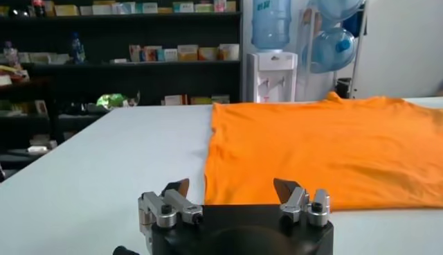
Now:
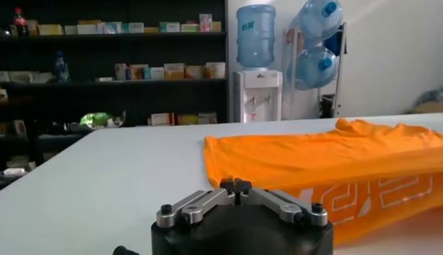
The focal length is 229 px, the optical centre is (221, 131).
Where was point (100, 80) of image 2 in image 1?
[114, 61]
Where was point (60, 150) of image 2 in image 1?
[78, 129]
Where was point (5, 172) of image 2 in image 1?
[29, 149]
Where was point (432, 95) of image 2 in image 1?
out of view
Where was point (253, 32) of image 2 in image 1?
[269, 12]
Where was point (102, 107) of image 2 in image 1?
[117, 88]
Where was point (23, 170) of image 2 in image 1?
[45, 148]
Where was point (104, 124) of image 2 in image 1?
[119, 105]
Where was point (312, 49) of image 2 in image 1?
[330, 30]
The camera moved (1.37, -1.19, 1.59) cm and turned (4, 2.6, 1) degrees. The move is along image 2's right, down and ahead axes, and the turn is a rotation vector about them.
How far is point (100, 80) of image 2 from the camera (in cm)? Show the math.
In image 1: (114, 61)
Lens distortion: small
With the camera's turn undone = (114, 61) rotated by (-4, -2.6, -1) degrees = (102, 79)
Shift in x = 102 - 100 = 2 px, too small to triangulate
Depth by eye ≈ 166.1 cm
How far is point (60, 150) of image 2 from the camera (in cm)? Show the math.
In image 1: (78, 129)
Lens distortion: small
With the camera's turn undone = (78, 129) rotated by (-4, -2.6, -1) degrees = (63, 148)
Shift in x = 63 - 60 = 3 px, too small to triangulate
Depth by eye ≈ 189.5 cm
